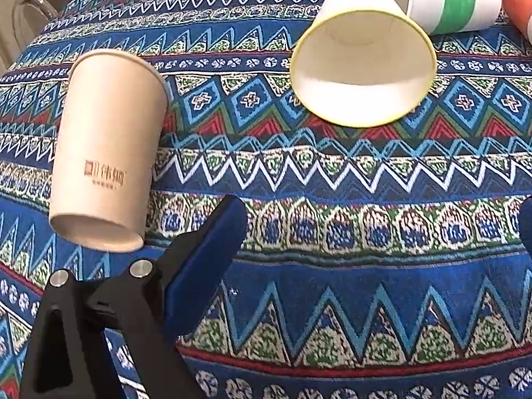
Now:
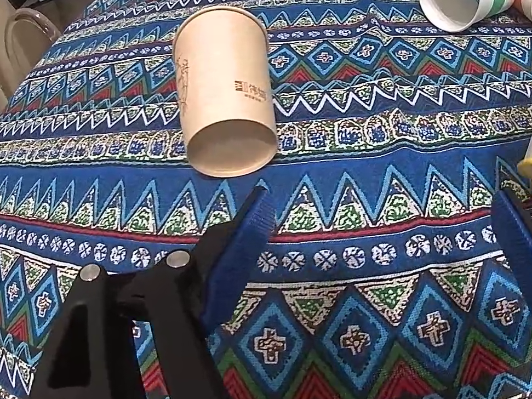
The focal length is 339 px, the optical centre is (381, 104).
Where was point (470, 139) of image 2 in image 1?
[399, 253]
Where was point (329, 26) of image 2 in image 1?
[273, 52]
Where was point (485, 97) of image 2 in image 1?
[442, 184]
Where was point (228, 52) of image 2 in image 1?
[91, 117]
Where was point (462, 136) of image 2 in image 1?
[389, 247]
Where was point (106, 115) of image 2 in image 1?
[38, 145]
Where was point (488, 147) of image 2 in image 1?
[422, 268]
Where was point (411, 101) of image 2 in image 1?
[332, 182]
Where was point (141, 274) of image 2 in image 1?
on the gripper
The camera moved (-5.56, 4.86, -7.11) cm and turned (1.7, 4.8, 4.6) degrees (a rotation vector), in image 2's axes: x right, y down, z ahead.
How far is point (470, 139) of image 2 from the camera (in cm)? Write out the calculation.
Same point in image 1: (399, 253)
Lens distortion: too large to triangulate
Depth ~ 21.1 cm
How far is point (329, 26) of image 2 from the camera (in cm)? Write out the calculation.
Same point in image 1: (273, 52)
Lens distortion: small
Corrected for the turn = (273, 52) rotated by (-1.7, -4.8, -4.6) degrees = (238, 71)
Shift in x = 238 - 329 = -91 px
Pixels from centre = 238 - 381 = -143 px
Depth = (focal length * move right - pixels from centre * move ahead) / shift = (339 * (-5.56) - (-143) * (-7.11)) / (-91) = (-1884.84 - 1016.73) / (-91) = -2901.57 / (-91) = 31.9 cm
